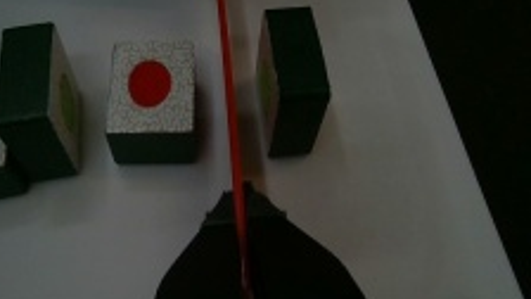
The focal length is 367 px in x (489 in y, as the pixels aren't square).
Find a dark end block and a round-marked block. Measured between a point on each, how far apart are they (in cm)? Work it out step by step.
Dark end block: at (292, 79), depth ≈ 13.8 cm
Round-marked block: at (150, 110), depth ≈ 14.7 cm
Difference across the image ≈ 5.6 cm
Depth difference = 14.7 - 13.8 = 0.9 cm
Straight-line distance = √(difference across the image² + depth difference²) = √(5.6² + 0.9²) = 5.7 cm
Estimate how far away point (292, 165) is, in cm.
16.6
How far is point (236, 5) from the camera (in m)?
0.20
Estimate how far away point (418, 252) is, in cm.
15.4
